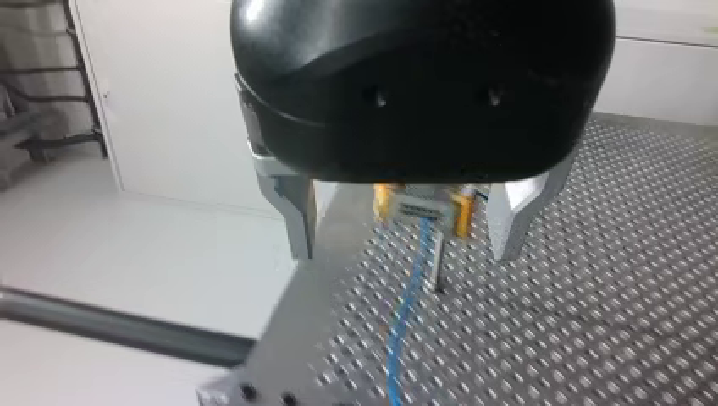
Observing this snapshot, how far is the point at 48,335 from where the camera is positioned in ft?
4.357

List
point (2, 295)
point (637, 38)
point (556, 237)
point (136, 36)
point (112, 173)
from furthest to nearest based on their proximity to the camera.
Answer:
point (112, 173)
point (136, 36)
point (637, 38)
point (556, 237)
point (2, 295)

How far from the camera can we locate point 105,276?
150.7 centimetres

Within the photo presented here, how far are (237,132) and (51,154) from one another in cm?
95.3

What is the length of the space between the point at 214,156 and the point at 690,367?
149.3 cm

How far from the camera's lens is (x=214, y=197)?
1.765m

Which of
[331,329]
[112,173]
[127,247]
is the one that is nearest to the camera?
[331,329]

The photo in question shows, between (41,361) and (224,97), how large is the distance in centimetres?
84.8

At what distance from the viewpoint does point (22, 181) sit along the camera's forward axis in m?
1.906

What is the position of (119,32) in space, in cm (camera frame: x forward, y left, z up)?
(149.2, 70.9, 53.8)

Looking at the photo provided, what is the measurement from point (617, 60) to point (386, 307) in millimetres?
1052

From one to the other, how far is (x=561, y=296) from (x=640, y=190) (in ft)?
0.875

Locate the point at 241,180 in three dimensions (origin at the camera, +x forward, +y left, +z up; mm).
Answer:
(1698, 408, 128)

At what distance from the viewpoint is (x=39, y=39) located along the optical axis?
179.7cm

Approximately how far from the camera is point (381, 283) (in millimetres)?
484

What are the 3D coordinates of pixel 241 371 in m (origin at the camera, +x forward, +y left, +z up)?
(0.393, 0.094, -0.116)

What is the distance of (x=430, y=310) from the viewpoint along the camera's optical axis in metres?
0.454

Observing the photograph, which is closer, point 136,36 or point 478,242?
point 478,242

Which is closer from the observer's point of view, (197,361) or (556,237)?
(197,361)

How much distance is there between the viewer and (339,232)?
21.48 inches

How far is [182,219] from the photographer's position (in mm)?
1750

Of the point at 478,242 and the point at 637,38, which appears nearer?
the point at 478,242

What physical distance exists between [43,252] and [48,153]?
62.5 cm
